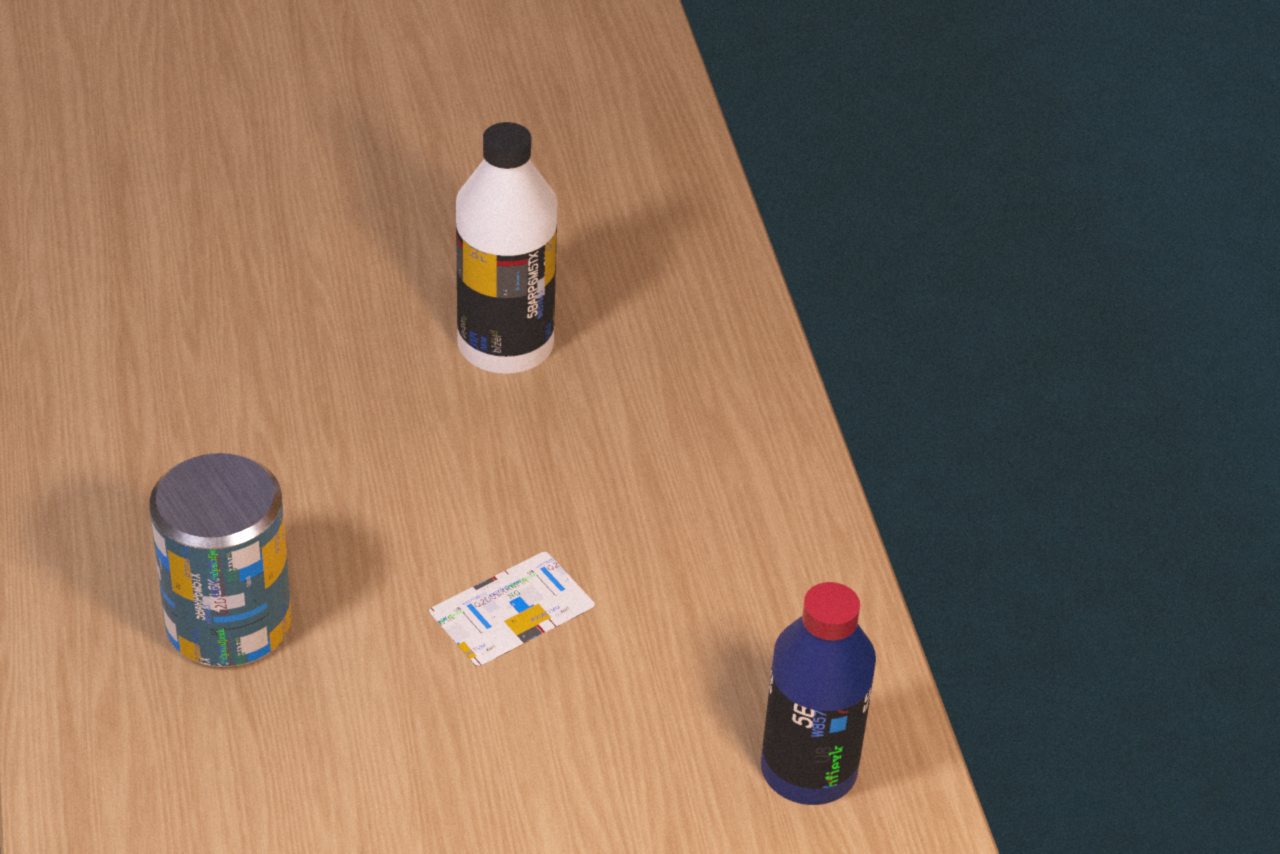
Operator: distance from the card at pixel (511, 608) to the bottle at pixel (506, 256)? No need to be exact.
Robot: 0.2 meters
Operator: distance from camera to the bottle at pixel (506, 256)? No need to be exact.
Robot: 1.6 meters
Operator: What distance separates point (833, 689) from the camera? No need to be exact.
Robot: 1.4 meters
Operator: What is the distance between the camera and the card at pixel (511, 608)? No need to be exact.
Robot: 1.6 meters
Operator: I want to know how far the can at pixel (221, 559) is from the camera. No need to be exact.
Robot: 1.4 meters
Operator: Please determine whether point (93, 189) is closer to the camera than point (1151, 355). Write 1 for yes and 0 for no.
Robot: 1
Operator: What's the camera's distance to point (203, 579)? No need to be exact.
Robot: 1.5 meters
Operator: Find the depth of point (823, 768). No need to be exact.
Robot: 1.4 meters
